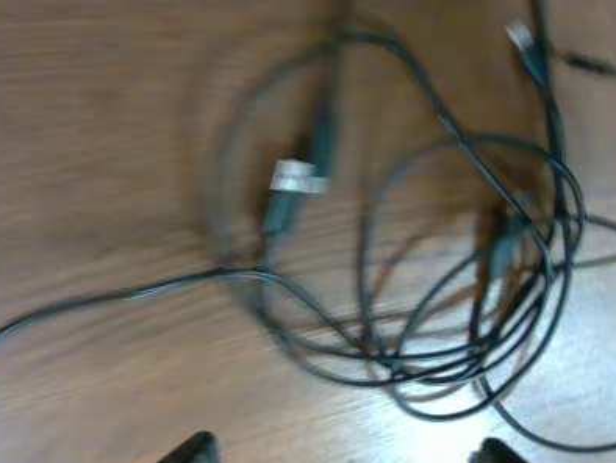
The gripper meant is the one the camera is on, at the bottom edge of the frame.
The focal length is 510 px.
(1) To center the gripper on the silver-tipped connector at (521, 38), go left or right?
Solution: Right.
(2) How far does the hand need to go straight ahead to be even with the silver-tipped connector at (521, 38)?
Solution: About 0.205 m.
